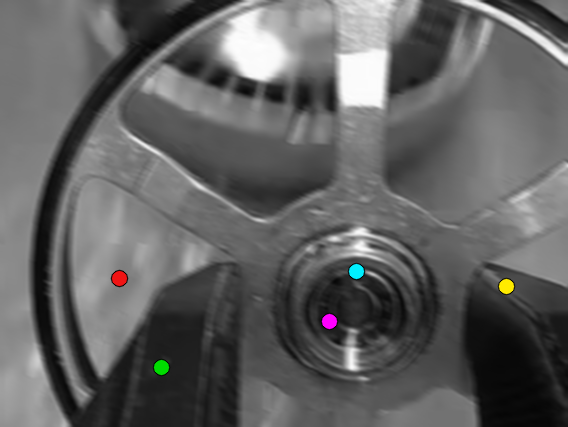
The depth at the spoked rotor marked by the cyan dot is 9.5 centimeters.
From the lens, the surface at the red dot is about 17.0 centimeters away.
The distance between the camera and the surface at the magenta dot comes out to 9.6 centimeters.
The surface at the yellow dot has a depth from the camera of 8.8 centimeters.
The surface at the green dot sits 7.5 centimeters from the camera.
